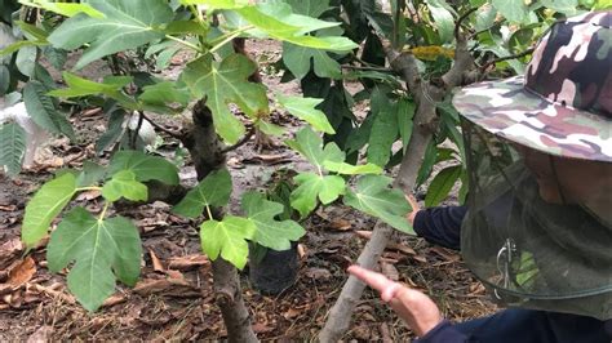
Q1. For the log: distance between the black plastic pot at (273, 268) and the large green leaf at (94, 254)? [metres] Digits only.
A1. 1.08

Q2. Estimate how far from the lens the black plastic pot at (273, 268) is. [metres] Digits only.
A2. 2.78

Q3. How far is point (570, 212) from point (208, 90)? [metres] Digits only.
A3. 0.54

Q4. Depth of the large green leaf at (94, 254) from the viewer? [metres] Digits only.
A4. 1.73

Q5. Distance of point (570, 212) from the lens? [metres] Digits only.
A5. 1.62

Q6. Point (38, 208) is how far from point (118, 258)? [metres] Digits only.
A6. 0.14

